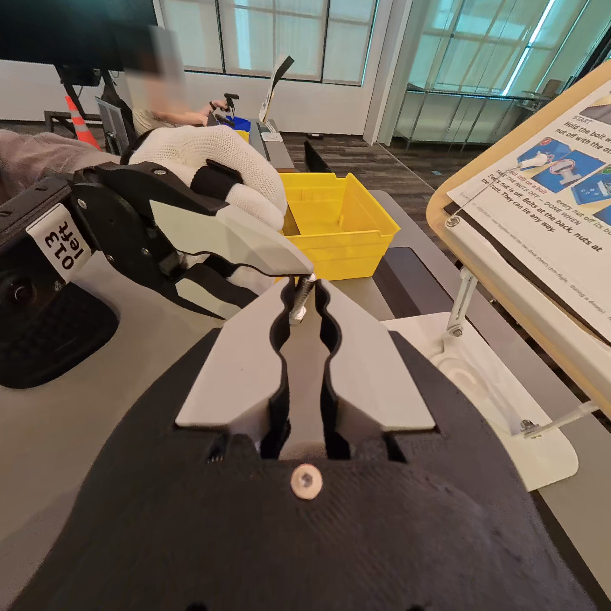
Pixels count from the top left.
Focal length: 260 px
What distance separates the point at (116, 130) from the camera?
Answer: Approx. 57.9 inches
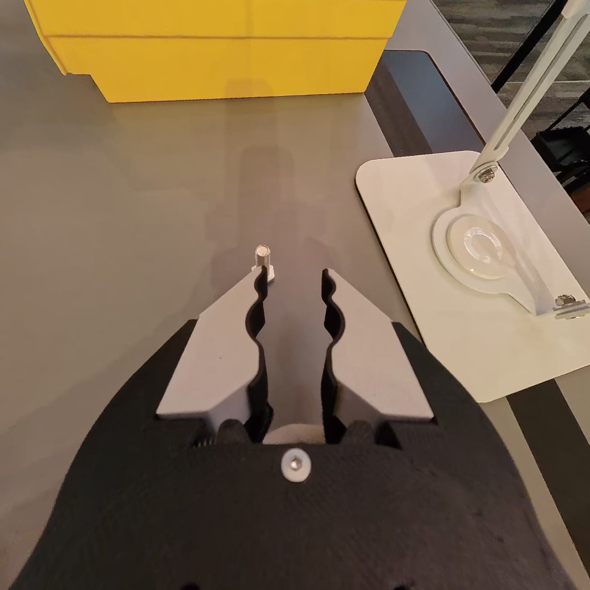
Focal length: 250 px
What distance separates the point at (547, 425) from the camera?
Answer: Approx. 7.0 inches
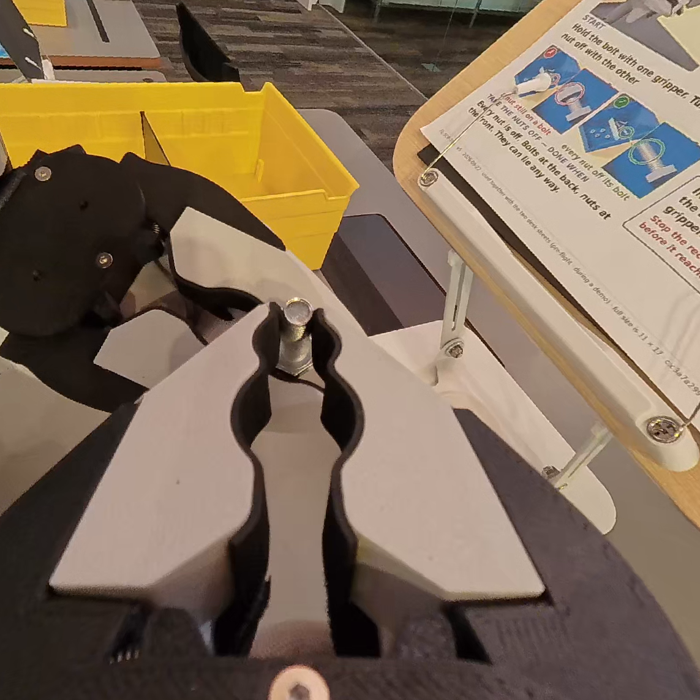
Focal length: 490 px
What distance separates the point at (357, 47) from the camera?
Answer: Approx. 166.3 inches
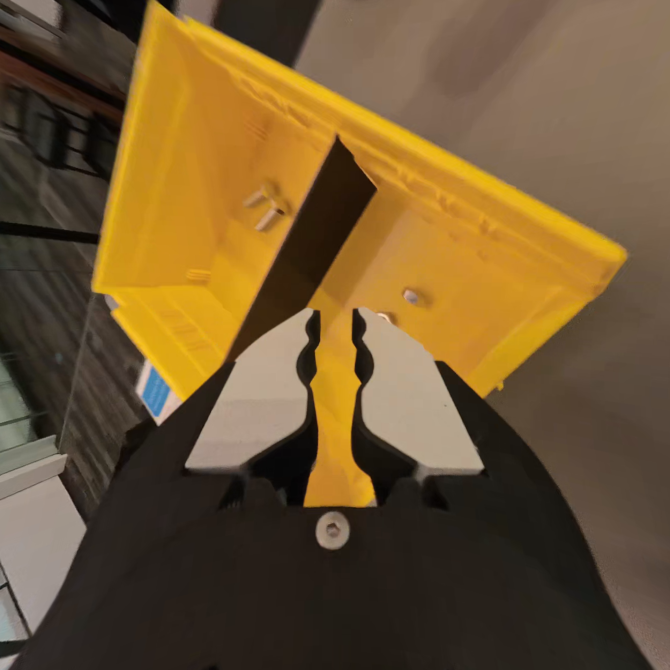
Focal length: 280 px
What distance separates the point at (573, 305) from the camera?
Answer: Approx. 5.3 inches
